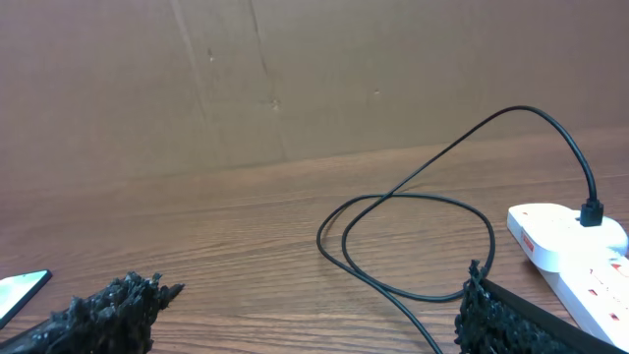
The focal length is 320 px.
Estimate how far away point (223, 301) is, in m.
0.35
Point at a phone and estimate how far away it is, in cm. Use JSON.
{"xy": [21, 286], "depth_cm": 42.6}
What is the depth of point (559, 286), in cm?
27.2
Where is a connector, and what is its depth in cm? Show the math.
Location: (591, 219)
Edges: (589, 225), (593, 201)
Apparent size = √((593 - 589)² + (225 - 201)²) = 24 px
True size ≈ 2.1 cm
Depth = focal length · true size / apparent size = 320 · 2.1 / 24 = 28.0 cm
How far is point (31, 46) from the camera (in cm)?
63.4
